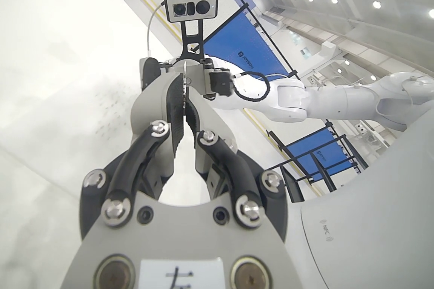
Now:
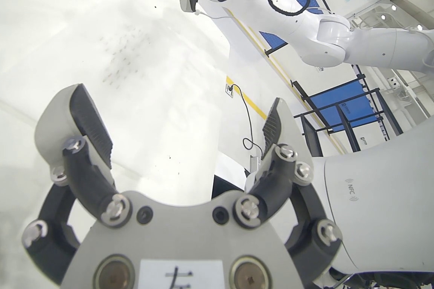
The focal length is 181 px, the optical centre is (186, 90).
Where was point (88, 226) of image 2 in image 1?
hidden
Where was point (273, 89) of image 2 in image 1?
[251, 140]
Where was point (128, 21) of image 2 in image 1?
[119, 79]
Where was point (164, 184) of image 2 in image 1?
hidden
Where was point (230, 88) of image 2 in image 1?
hidden
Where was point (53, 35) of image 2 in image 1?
[56, 91]
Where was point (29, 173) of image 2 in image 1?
[22, 221]
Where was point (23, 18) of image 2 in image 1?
[31, 76]
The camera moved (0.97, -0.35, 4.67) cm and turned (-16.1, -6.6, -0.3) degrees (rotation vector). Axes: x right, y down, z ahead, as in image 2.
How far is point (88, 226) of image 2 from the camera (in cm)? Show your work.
In image 1: hidden, so can't triangulate
Depth by eye: about 18.4 cm
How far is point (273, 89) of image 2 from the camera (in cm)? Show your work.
In image 1: (251, 140)
Lens distortion: small
Corrected for the turn = (251, 140) rotated by (16.1, 6.6, 0.3) degrees = (273, 89)
Shift in x = 273 - 273 = 0 px, too small to triangulate
Depth by eye: about 314.3 cm
